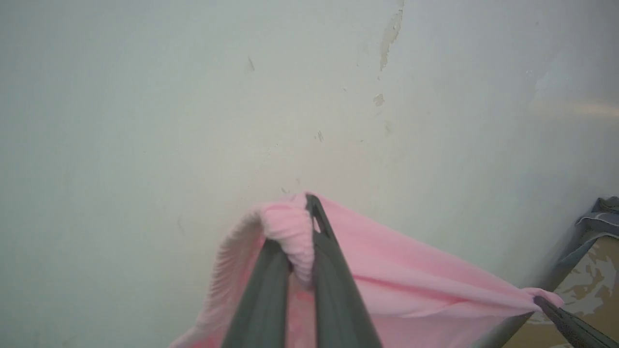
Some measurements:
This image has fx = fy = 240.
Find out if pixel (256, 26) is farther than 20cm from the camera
yes

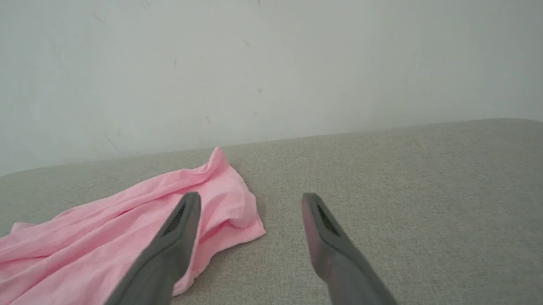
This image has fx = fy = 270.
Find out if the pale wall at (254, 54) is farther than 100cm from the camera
no

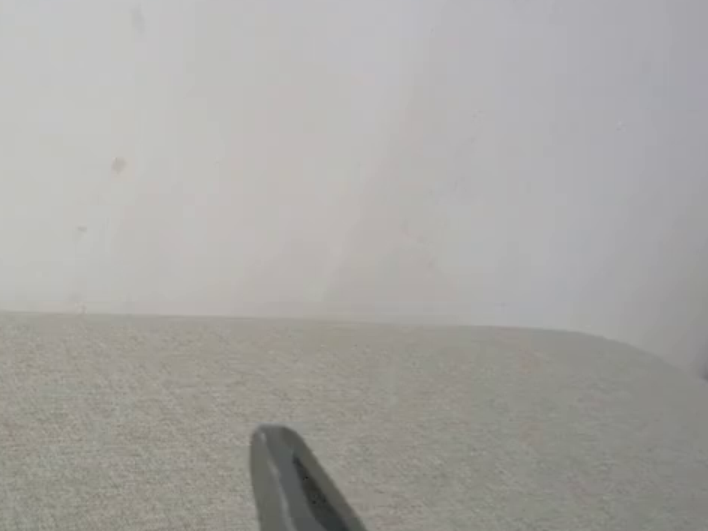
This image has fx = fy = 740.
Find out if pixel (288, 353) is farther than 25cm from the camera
yes

